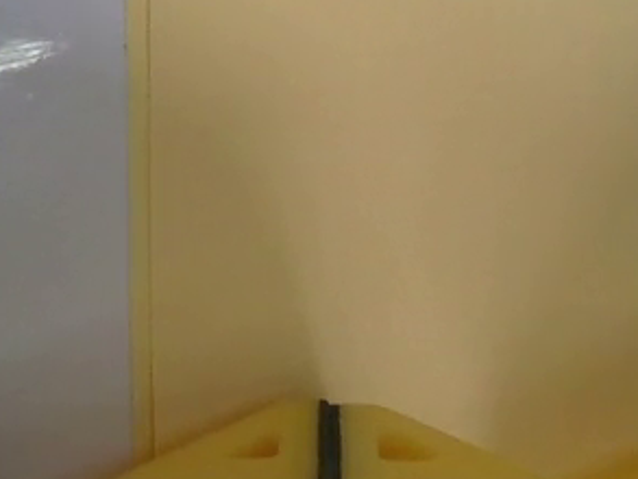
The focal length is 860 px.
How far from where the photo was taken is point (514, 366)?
129mm

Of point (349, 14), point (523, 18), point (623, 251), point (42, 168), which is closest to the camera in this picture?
point (42, 168)

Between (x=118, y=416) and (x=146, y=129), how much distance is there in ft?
0.09

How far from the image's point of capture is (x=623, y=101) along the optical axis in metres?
0.14

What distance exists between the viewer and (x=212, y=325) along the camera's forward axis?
87 mm

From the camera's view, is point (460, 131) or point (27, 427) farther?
point (460, 131)

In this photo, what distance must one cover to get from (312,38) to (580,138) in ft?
0.19

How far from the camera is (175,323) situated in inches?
3.32

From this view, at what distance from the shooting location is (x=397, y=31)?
9.8 cm

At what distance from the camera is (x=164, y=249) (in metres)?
0.08

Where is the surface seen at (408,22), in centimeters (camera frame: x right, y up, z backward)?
(1.0, 2.5, -9.9)

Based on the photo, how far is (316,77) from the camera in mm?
91

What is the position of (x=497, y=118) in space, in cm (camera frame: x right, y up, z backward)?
(2.4, 1.6, -11.4)

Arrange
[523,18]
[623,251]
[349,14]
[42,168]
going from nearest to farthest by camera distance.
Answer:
[42,168] → [349,14] → [523,18] → [623,251]

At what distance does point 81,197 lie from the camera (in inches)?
2.93

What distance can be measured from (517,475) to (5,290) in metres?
0.05

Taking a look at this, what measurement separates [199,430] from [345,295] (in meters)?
0.02

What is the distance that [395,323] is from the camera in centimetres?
10.8

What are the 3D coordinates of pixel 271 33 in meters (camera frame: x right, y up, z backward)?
(-0.005, 0.021, -0.085)

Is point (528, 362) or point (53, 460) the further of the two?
point (528, 362)

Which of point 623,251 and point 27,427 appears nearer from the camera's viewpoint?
point 27,427

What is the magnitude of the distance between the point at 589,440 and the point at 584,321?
22mm
